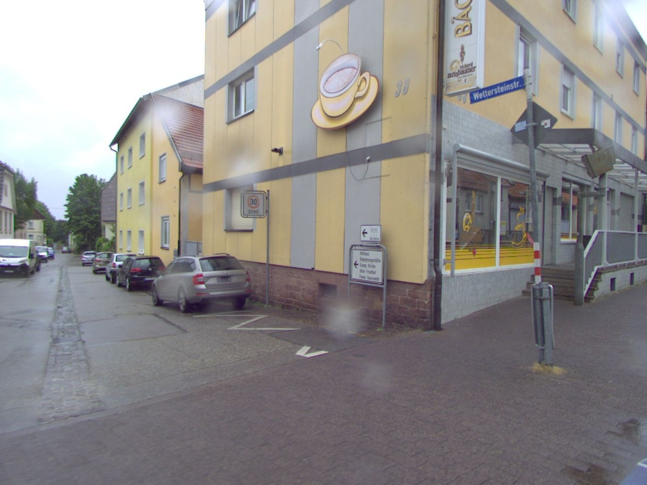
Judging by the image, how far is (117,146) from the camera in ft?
121

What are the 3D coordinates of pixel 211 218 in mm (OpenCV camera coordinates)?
(-3952, -797, 15638)

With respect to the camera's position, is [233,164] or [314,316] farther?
[233,164]

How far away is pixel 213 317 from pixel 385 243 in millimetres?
4368

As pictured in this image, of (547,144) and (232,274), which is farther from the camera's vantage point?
(547,144)

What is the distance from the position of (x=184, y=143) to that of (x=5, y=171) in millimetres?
22206

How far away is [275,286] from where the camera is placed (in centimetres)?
1208

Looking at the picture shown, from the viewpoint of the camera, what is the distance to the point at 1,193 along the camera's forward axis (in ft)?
108

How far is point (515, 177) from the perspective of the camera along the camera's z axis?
34.9 feet

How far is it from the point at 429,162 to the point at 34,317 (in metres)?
10.4

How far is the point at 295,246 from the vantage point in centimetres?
1122

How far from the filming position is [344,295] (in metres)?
9.74

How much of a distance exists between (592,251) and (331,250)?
5702mm

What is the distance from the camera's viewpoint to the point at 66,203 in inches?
2988

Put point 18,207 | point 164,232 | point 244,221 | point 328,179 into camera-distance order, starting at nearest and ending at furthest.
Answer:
point 328,179, point 244,221, point 164,232, point 18,207

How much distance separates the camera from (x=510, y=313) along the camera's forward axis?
9.02 meters

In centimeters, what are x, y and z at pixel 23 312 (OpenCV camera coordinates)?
(-848, 192, 1222)

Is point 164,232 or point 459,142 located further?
point 164,232

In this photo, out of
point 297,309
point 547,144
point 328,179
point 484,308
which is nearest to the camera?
point 484,308

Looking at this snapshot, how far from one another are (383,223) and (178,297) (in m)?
6.33

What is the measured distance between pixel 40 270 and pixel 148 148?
65.4 ft

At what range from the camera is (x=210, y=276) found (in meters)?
11.1

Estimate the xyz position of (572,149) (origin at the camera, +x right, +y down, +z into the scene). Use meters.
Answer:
(6.19, -2.24, 11.86)
